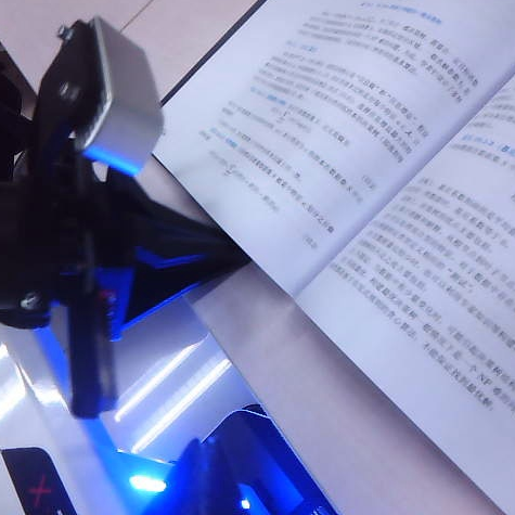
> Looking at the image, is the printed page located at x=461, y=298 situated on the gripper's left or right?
right
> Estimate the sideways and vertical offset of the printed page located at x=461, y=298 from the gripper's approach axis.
right by 9 cm / down by 4 cm
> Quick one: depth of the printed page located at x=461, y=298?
around 21 cm
